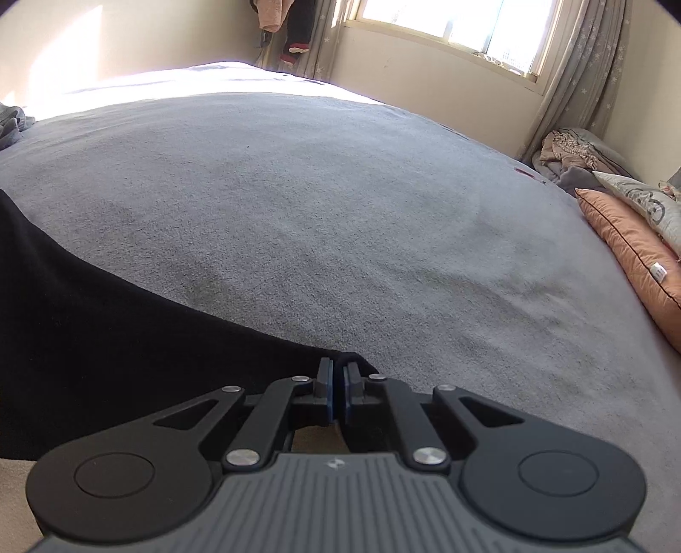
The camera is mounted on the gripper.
the spot at pixel <357, 80> vs the spot at pixel <283, 368> closest	The spot at pixel <283, 368>
range the grey bed cover at <341, 213> to the spot at pixel <395, 243>	5.6 centimeters
